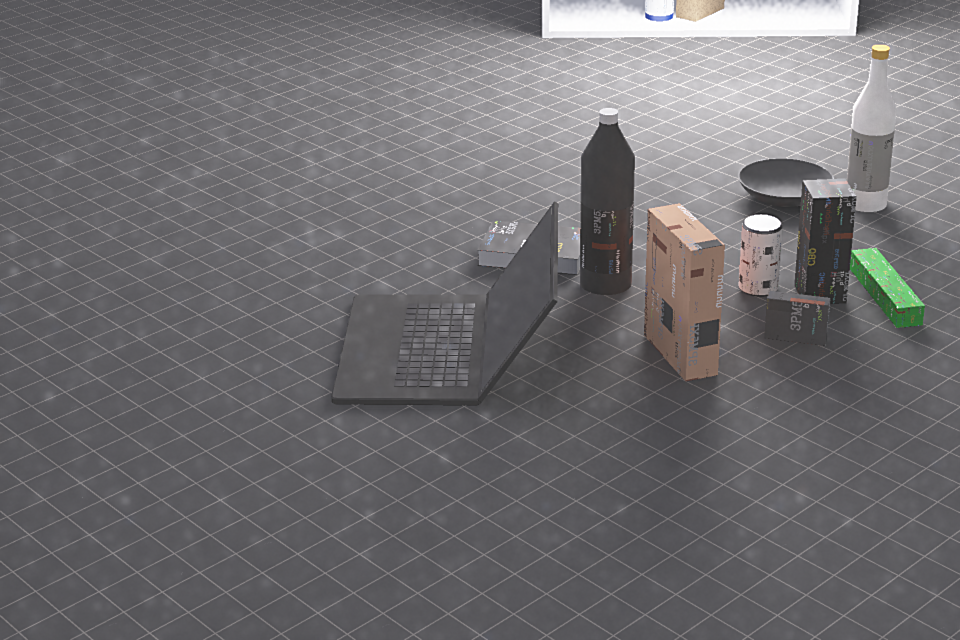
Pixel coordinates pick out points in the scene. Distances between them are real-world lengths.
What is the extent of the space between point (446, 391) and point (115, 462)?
0.499 m

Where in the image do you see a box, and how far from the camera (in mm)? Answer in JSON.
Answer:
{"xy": [683, 291], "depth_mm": 2595}

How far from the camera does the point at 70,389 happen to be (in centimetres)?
266.5

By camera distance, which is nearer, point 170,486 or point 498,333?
point 170,486

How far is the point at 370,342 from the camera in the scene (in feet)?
9.025

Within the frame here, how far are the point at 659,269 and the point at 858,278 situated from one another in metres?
0.445

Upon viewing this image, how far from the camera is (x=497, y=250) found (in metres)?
2.984

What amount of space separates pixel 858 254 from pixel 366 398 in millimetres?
903

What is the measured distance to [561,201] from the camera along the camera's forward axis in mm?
3226

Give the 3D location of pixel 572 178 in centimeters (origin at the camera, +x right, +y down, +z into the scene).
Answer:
(17.7, -27.0, 331.5)

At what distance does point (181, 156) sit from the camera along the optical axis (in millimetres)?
3444

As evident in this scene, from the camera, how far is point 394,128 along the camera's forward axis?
354.8cm

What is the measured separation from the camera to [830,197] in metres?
2.762

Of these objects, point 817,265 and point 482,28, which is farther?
point 482,28

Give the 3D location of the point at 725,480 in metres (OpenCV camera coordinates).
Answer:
(0.342, 0.224, 2.415)

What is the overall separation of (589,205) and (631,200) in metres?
0.070

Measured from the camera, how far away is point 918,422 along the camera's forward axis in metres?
2.537

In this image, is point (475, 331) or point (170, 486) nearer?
point (170, 486)
